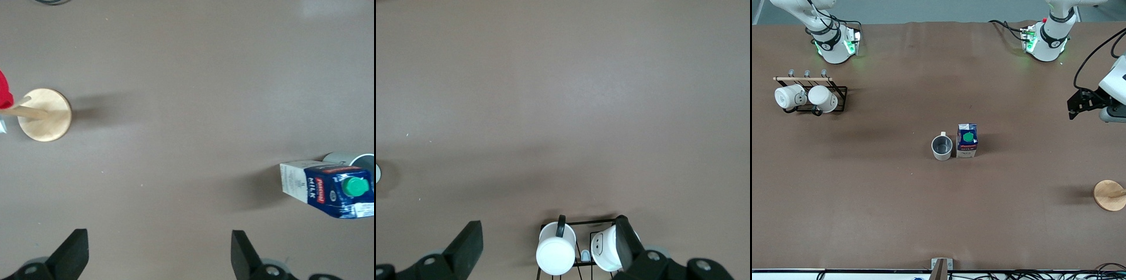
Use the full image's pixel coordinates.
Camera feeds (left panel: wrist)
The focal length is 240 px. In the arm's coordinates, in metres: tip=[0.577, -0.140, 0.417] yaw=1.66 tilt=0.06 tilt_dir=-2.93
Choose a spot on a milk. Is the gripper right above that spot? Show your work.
Milk: pixel (333, 191)
Spot straight below the gripper: (172, 173)
Gap right in the image ≈ 0.271 m
Gap up in the image ≈ -0.014 m
Image right, in the arm's axes = (cos(yaw), sin(yaw)) = (cos(1.66), sin(1.66)) = (-0.089, 0.996)
Image up, in the arm's axes = (-sin(yaw), cos(yaw)) = (-0.996, -0.089)
Move = gap right · image right + gap up · image up = 0.271 · (-0.089, 0.996) + (-0.014) · (-0.996, -0.089) = (-0.010, 0.271) m
New position = tip + move = (0.577, -0.140) + (-0.010, 0.271) = (0.567, 0.131) m
Length of the move = √((-0.010)² + 0.271²) = 0.271 m
Lined up (within 0.02 m)? 0.271 ≥ 0.02, so no
